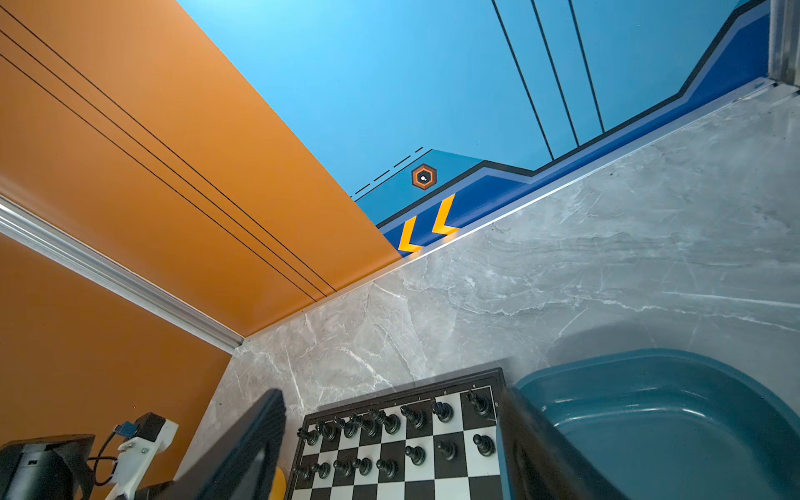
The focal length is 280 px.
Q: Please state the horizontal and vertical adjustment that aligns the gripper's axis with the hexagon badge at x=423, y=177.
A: 6.2 centimetres right, 3.9 centimetres down
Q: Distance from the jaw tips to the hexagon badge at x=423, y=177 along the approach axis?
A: 42.4 centimetres
